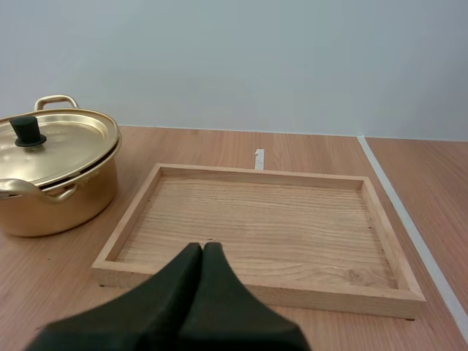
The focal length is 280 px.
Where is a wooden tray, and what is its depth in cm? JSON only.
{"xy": [309, 241], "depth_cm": 27.4}
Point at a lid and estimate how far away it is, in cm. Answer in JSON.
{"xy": [72, 138], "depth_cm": 30.6}
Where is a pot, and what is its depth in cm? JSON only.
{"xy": [59, 172], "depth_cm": 26.0}
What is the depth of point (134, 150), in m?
0.433
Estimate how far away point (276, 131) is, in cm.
47.9
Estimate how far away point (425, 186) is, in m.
0.357
